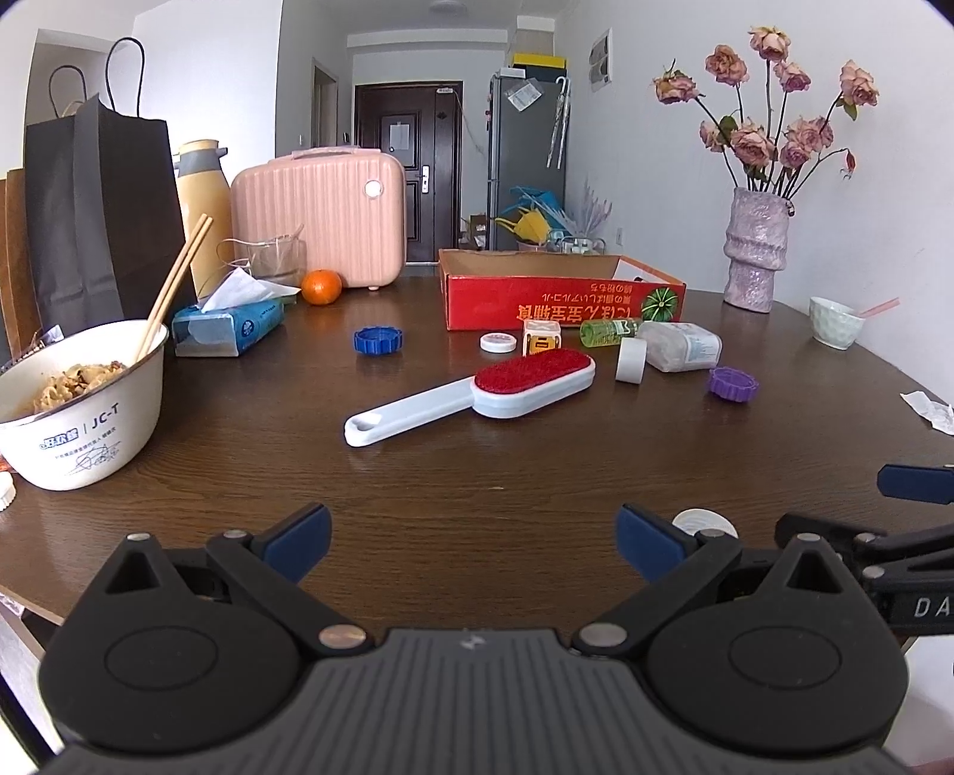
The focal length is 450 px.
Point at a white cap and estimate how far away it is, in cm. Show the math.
Pixel: (492, 343)
Endpoints: (480, 343), (516, 343)
Size in pixels = 516 - 480 = 36 px
Physical size ≈ 4.1 cm
Depth = focal length · physical size / size in pixels = 450 · 4.1 / 36 = 51.2 cm
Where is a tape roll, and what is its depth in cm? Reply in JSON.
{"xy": [631, 367], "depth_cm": 40.8}
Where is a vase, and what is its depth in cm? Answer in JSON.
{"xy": [756, 235], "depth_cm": 68.5}
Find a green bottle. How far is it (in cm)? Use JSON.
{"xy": [594, 332], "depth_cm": 49.9}
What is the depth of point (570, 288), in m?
0.538
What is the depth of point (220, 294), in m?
0.448
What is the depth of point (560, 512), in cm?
26.2
